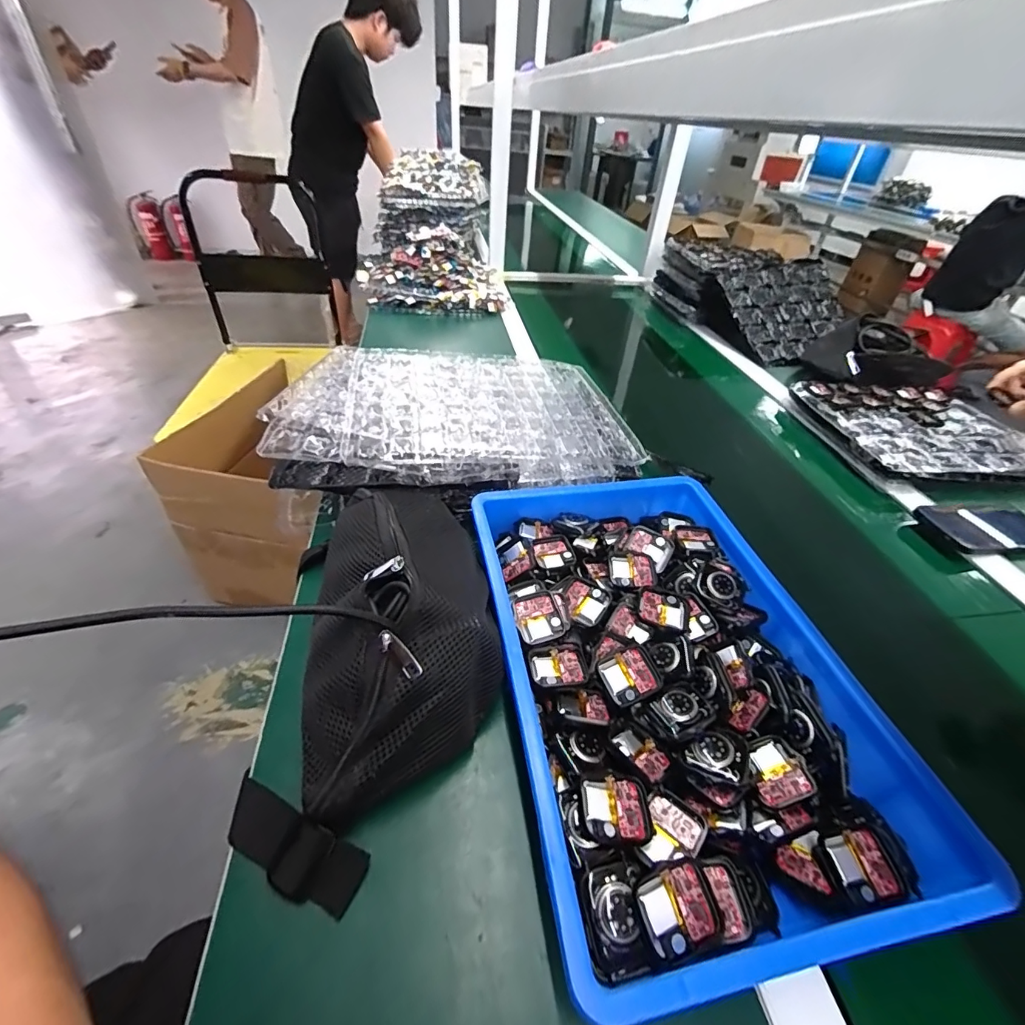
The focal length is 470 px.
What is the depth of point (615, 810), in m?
0.273
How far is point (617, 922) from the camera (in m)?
0.238
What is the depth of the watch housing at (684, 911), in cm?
24.5
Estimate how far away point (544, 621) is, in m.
0.373
